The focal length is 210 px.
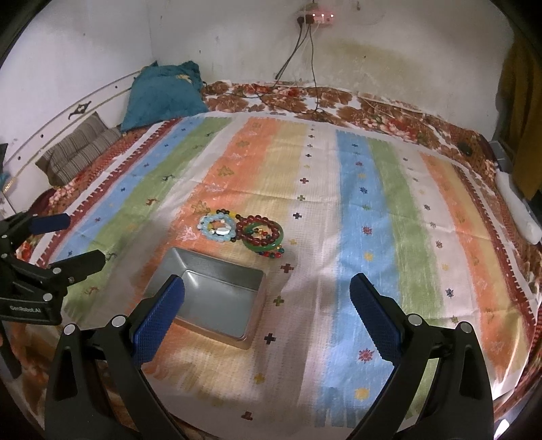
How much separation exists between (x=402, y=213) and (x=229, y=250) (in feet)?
1.220

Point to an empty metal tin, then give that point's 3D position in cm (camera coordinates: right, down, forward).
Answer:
[210, 294], at (-8.7, 10.7, 28.1)

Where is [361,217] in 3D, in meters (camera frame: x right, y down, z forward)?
(0.180, -0.008, 0.388)

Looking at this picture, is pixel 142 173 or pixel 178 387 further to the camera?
pixel 142 173

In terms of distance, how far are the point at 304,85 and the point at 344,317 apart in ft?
3.278

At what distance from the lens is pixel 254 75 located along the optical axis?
888 mm

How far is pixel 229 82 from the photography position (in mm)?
911

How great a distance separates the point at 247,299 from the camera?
27.8cm

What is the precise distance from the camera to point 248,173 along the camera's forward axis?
479 millimetres

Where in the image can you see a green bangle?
(263, 235)

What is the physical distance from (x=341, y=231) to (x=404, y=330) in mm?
316

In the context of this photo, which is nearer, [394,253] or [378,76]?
[394,253]

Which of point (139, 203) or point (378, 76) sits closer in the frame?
point (139, 203)

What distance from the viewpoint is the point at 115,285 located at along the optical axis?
0.891 feet

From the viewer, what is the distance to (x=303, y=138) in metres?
0.597

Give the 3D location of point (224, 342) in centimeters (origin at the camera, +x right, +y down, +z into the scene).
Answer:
(-5.8, 15.4, 22.7)

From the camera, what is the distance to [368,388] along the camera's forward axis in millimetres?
183

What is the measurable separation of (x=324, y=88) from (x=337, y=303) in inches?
37.24

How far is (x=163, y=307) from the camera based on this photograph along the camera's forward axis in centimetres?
8.2
